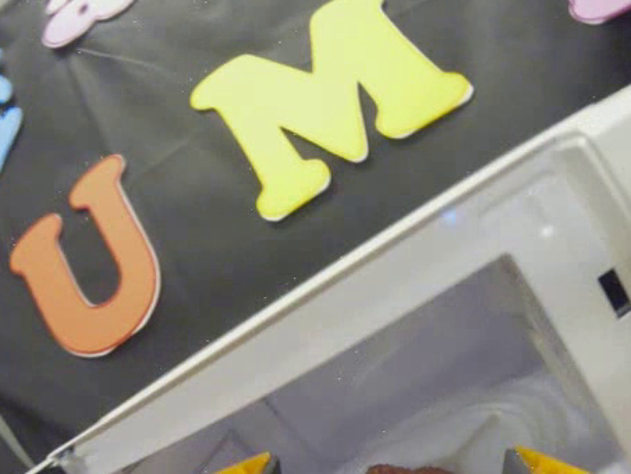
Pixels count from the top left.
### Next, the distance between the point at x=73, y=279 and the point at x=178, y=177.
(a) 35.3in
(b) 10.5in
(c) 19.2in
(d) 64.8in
b

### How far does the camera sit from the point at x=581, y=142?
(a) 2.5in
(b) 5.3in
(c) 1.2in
b

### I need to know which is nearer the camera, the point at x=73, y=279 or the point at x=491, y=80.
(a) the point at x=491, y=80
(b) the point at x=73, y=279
a

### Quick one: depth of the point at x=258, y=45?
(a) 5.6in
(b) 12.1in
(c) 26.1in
c

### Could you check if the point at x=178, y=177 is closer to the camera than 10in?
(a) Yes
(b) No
b

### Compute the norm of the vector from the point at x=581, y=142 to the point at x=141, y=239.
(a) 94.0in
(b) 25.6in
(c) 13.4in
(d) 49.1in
b

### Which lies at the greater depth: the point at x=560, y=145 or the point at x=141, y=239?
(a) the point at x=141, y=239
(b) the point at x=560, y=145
a

